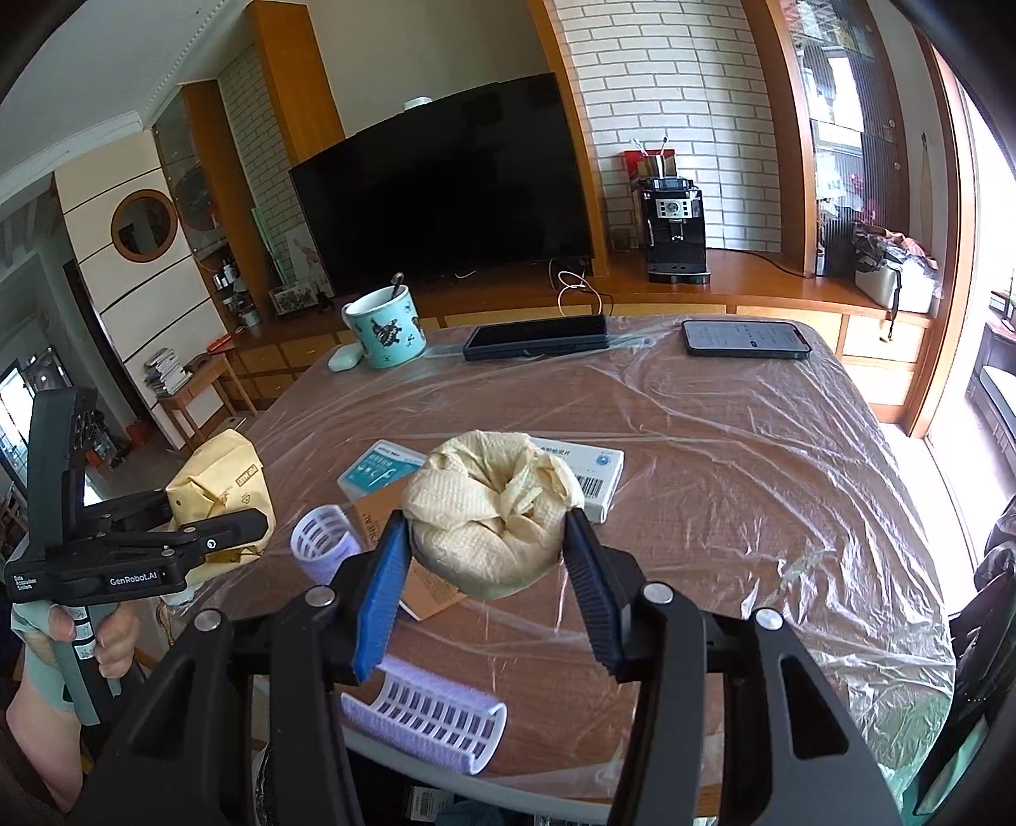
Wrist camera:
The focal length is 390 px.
Input: If the goal is to get the phone farther from the photo's vertical midline, should I tap its left or right side? Return JSON.
Output: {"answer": "left"}
Input: If you faced the camera, which of your ears, right or left, would be nearer to the phone? Return JSON.
Output: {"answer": "left"}
Input: With view-space z negative in front of the camera, would the crumpled cream paper towel ball or the phone have a z of greater magnitude? Answer the crumpled cream paper towel ball or the phone. Return JSON.
Output: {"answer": "the phone"}
Input: Suppose a cable pulls the turquoise mug and the crumpled cream paper towel ball toward the lens at the same speed. Does the turquoise mug arrive first? Return JSON.
Output: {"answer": "no"}
